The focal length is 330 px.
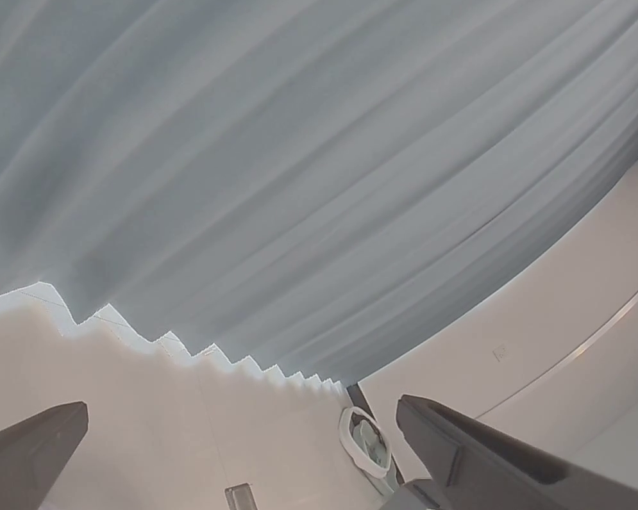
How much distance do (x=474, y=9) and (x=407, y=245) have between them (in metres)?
0.691

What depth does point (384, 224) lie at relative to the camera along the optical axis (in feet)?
2.909

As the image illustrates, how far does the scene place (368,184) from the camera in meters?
0.720

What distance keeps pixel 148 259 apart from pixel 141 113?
310mm

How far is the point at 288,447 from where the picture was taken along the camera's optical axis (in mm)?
1183

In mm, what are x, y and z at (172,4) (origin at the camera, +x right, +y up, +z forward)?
(-180, 343, 346)

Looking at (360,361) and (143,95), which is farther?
(360,361)

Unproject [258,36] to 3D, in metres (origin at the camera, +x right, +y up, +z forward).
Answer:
(-0.063, 0.273, 0.360)

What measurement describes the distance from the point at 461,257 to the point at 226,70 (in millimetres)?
1176

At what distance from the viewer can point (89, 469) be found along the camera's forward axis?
18.33 inches

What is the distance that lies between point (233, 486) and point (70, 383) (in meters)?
0.540

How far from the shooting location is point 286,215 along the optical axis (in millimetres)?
720

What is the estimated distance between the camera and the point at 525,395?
1898 millimetres

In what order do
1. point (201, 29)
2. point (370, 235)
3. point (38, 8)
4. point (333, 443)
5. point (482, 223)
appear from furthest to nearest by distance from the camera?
point (333, 443)
point (482, 223)
point (370, 235)
point (201, 29)
point (38, 8)

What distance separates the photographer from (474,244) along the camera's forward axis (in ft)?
4.182

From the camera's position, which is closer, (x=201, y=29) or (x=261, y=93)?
(x=201, y=29)

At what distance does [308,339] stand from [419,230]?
57.2 cm

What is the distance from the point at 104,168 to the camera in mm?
384

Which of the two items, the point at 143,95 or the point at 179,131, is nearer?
the point at 143,95

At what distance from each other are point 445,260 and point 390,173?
26.13 inches

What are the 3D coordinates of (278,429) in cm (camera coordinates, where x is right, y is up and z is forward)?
(-13.1, -67.6, 120.0)

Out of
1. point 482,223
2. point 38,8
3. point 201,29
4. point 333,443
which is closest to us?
point 38,8

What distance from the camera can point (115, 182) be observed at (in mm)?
476
